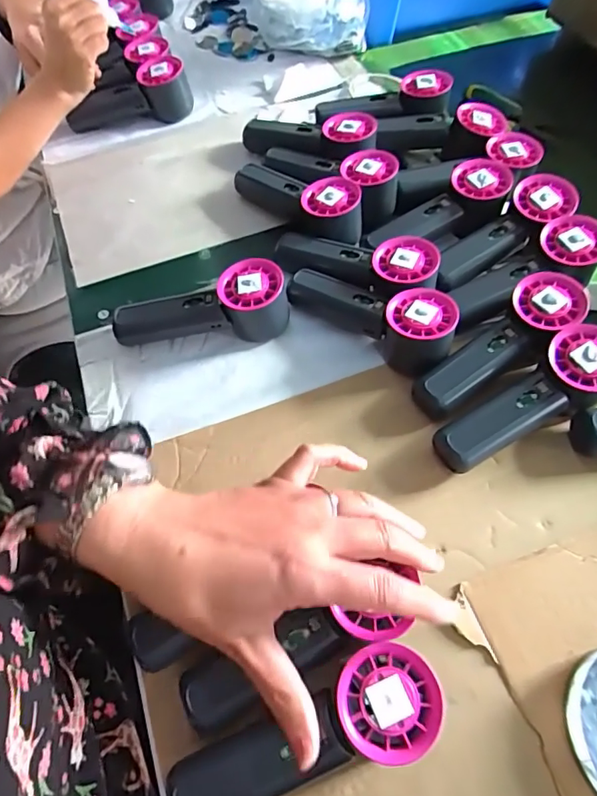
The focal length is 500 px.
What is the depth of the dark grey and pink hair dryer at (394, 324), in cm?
44.4
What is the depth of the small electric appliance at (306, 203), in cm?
51.7
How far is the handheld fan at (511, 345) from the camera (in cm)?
41.8
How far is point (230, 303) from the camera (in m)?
0.424
